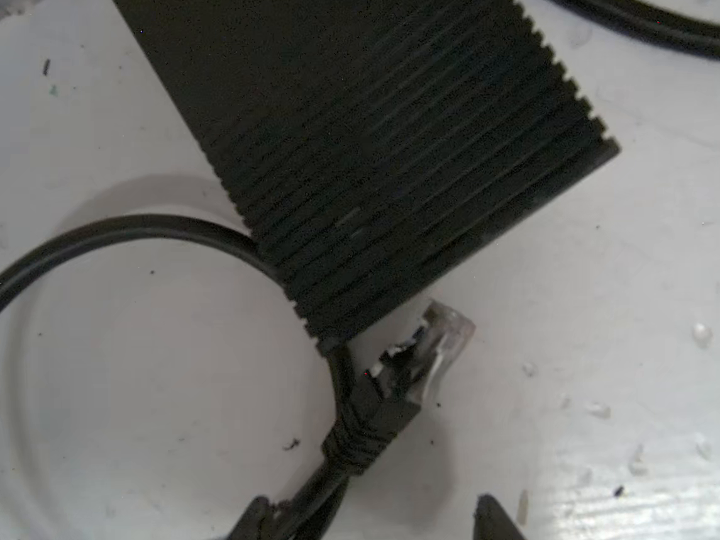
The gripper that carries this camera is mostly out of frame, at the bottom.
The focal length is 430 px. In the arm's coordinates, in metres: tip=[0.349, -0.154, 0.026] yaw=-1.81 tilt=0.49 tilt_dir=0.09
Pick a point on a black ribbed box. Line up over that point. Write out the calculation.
Black ribbed box: at (357, 101)
Going straight down, the gripper lands at: (376, 481)
Gap right in the picture ~ 0.001 m
Gap up in the picture ~ 0.081 m
Picture right, in the arm's axes = (cos(yaw), sin(yaw)) = (cos(-1.81), sin(-1.81)) = (-0.237, -0.972)
Picture up, in the arm's axes = (-sin(yaw), cos(yaw)) = (0.972, -0.237)
Move = gap right * picture right + gap up * picture up = 0.001 * (-0.237, -0.972) + 0.081 * (0.972, -0.237) = (0.078, -0.020) m
Target = tip + move = (0.349, -0.154) + (0.078, -0.020) = (0.427, -0.174) m
Distance to move = sqrt(0.078**2 + (-0.020)**2) = 0.081 m
Lined up to begin with (within 0.02 m)? 0.081 >= 0.02, so no
